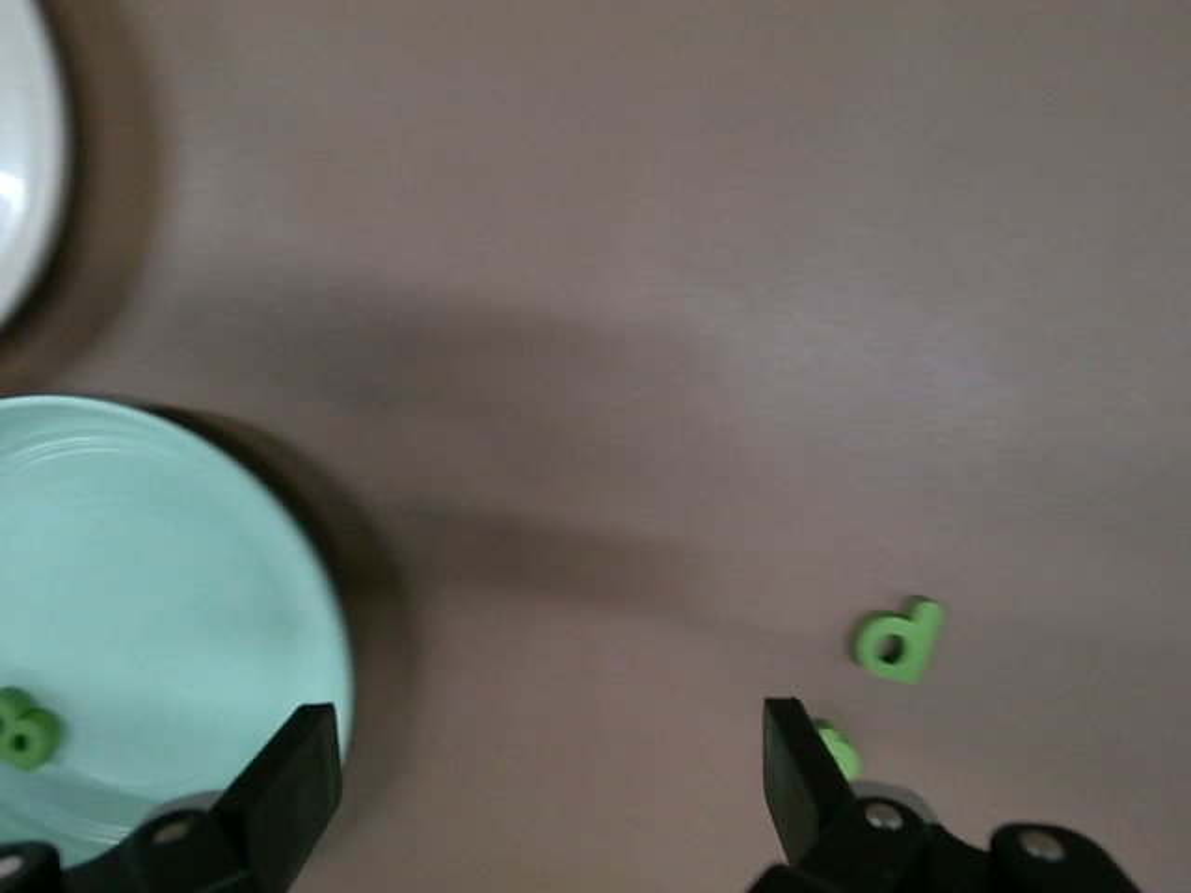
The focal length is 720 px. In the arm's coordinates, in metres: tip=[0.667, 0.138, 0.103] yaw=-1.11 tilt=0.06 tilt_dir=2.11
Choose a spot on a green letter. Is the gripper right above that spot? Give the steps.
Green letter: at (897, 640)
Going straight down, the gripper lands at: (586, 574)
Offset right in the image ≈ 0.117 m
Offset up in the image ≈ -0.026 m
Image right, in the arm's axes = (cos(yaw), sin(yaw)) = (cos(-1.11), sin(-1.11)) = (0.445, -0.896)
Image up, in the arm's axes = (-sin(yaw), cos(yaw)) = (0.896, 0.445)
Move = offset right · image right + offset up · image up = 0.117 · (0.445, -0.896) + (-0.026) · (0.896, 0.445) = (0.029, -0.116) m
Goal = tip + move = (0.667, 0.138) + (0.029, -0.116) = (0.696, 0.022) m
Distance to move = √(0.029² + (-0.116)²) = 0.120 m
Lined up (within 0.02 m)? 0.120 ≥ 0.02, so no
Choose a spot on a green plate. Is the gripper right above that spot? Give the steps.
Green plate: at (151, 614)
Going straight down, the gripper lands at: (586, 574)
Offset right in the image ≈ -0.166 m
Offset up in the image ≈ -0.015 m
Image right, in the arm's axes = (cos(yaw), sin(yaw)) = (cos(-1.11), sin(-1.11)) = (0.445, -0.896)
Image up, in the arm's axes = (-sin(yaw), cos(yaw)) = (0.896, 0.445)
Move = offset right · image right + offset up · image up = -0.166 · (0.445, -0.896) + (-0.015) · (0.896, 0.445) = (-0.087, 0.142) m
Goal = tip + move = (0.667, 0.138) + (-0.087, 0.142) = (0.580, 0.280) m
Distance to move = √((-0.087)² + 0.142²) = 0.167 m
Lined up (within 0.02 m)? 0.167 ≥ 0.02, so no
